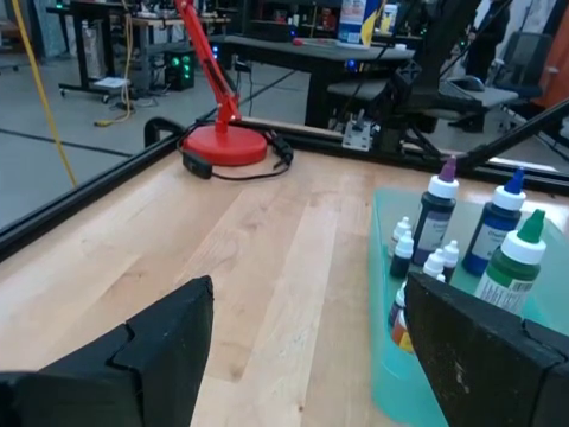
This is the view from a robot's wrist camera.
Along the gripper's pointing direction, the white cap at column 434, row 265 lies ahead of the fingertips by 220mm.
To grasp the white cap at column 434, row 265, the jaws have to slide right.
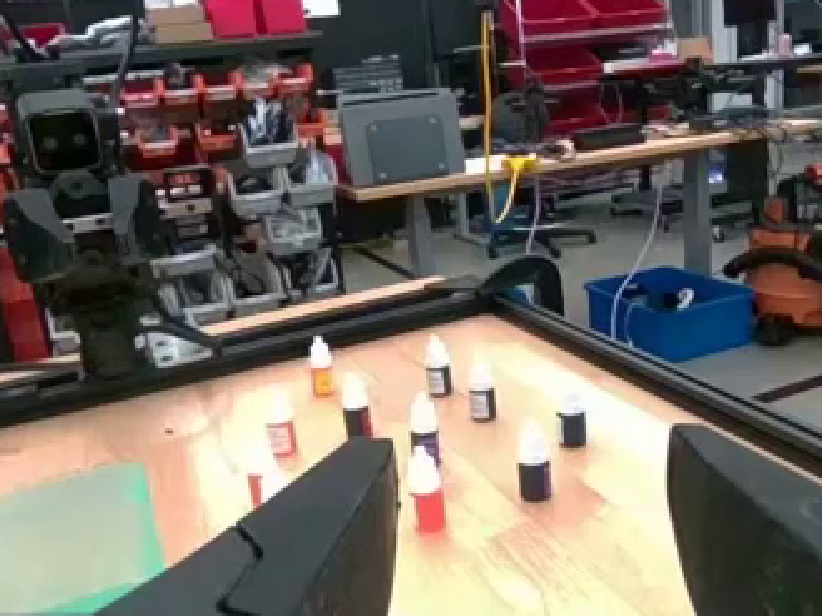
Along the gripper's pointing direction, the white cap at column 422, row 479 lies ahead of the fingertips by 295mm.
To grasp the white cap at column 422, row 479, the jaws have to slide left.
